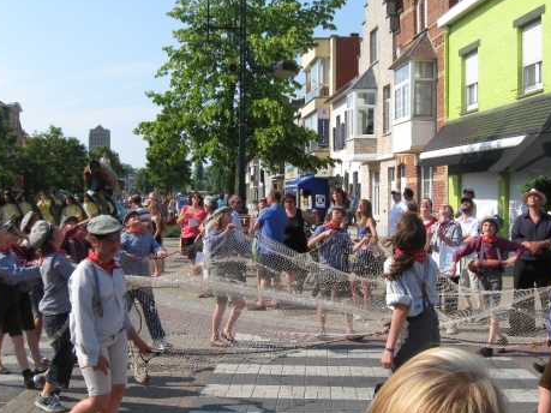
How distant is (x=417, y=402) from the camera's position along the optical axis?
1617 mm

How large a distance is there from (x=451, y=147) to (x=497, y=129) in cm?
243

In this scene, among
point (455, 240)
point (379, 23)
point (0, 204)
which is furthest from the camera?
point (379, 23)

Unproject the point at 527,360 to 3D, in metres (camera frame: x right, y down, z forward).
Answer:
(3.02, 1.85, 9.02)

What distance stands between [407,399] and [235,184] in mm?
27570

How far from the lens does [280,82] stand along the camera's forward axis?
86.7 feet

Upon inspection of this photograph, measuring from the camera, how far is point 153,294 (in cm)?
777

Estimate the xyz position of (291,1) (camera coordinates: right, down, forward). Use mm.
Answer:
(557, -7330, 26628)

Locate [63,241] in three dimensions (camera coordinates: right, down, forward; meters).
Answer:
(-2.17, 0.36, 7.51)

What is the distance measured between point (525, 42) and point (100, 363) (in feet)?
53.7

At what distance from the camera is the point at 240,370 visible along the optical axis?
8448 mm

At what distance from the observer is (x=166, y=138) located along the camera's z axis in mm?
26433

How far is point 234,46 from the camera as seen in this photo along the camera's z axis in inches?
1011

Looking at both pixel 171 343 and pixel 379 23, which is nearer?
pixel 171 343

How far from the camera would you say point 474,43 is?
21669mm

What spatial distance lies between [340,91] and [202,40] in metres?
16.0

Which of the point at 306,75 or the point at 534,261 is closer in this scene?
the point at 534,261

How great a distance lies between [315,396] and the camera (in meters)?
7.32

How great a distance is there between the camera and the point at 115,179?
1075 cm

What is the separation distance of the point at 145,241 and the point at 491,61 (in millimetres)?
14920

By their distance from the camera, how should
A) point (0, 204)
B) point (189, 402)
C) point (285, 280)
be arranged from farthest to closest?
point (0, 204)
point (285, 280)
point (189, 402)

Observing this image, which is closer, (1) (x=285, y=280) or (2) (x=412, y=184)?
(1) (x=285, y=280)

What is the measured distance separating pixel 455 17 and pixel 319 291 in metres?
15.8
